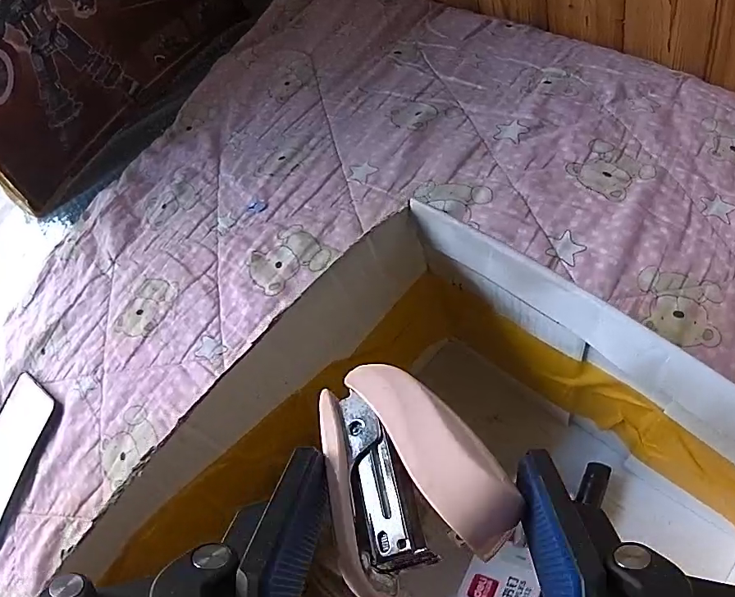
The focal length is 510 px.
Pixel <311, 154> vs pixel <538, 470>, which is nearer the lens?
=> Going with pixel <538, 470>.
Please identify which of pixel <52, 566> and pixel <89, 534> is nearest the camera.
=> Closer: pixel <89, 534>
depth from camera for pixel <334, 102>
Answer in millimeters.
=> About 479 millimetres from the camera.
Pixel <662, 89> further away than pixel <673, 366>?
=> yes
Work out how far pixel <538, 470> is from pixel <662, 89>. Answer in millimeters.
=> Looks like 428 millimetres.
